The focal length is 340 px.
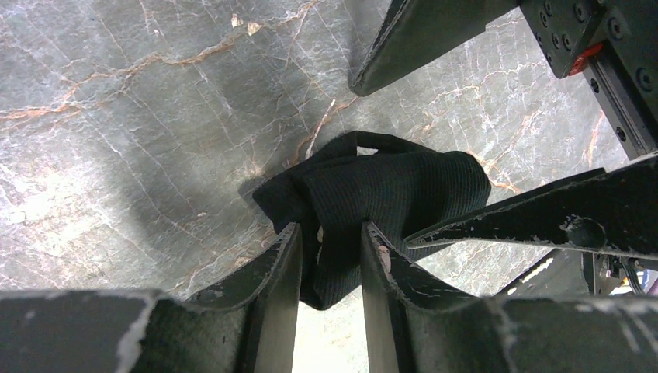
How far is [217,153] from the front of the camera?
5.59 inches

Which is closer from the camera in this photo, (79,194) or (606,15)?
(606,15)

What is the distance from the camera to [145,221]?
5.16 inches

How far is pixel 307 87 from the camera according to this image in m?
0.159

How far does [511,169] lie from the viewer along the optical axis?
250 millimetres

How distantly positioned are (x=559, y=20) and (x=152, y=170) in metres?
0.160

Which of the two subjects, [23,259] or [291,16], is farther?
[291,16]

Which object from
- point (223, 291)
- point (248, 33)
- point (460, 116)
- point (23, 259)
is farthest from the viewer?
point (460, 116)

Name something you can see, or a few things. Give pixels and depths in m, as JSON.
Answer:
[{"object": "black ribbed underwear", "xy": [403, 183], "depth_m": 0.144}]

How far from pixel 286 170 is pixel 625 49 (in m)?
0.122

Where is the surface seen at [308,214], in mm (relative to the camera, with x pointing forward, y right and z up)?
(137, -10, -11)

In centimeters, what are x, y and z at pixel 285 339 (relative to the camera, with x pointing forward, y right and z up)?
(9.3, -1.4, -4.2)

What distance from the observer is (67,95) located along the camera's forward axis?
0.115 m

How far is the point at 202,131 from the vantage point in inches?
5.42

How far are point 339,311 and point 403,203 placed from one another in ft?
0.254

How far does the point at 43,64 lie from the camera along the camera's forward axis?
0.111m

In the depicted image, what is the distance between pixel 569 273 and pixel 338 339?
254mm

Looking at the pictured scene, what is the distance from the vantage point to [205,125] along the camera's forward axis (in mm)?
138
